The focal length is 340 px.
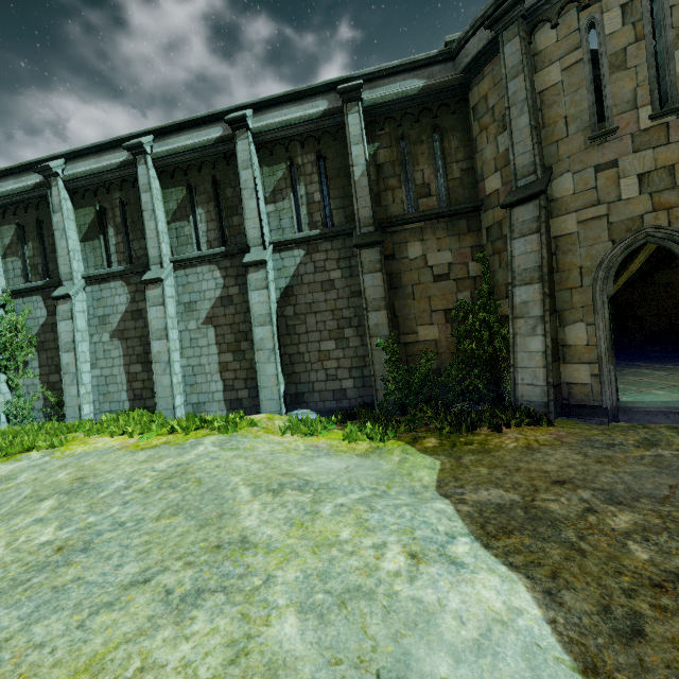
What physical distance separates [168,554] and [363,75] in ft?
41.3

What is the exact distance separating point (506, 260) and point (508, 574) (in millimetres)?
8134

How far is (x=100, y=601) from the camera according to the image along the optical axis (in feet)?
10.3

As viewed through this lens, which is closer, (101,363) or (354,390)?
(354,390)

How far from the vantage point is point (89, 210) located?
41.0 ft

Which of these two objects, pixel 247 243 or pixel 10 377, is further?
pixel 10 377

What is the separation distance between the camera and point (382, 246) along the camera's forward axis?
10.1 m

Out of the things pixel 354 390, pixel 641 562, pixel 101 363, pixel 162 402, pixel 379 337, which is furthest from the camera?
pixel 101 363

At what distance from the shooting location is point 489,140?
9.46 m

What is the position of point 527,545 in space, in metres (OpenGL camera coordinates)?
(1.98, -2.17, -3.56)

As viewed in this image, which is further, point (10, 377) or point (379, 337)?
point (10, 377)

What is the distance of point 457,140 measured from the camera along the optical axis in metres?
10.2

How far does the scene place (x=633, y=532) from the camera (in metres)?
3.77

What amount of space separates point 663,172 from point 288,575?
9782 mm

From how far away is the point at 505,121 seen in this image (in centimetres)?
891

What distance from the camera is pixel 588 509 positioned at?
427 cm

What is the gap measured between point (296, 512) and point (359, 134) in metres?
10.3

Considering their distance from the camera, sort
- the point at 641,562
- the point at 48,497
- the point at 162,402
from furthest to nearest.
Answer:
the point at 162,402 > the point at 48,497 > the point at 641,562

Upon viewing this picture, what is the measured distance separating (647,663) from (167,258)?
13.4 metres

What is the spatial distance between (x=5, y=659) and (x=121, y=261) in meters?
12.4

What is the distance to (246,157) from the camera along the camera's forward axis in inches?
429

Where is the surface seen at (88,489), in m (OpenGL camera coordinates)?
(-4.37, -2.61, -5.91)

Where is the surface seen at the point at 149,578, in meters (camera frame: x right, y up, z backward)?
(-1.89, -2.37, -3.37)
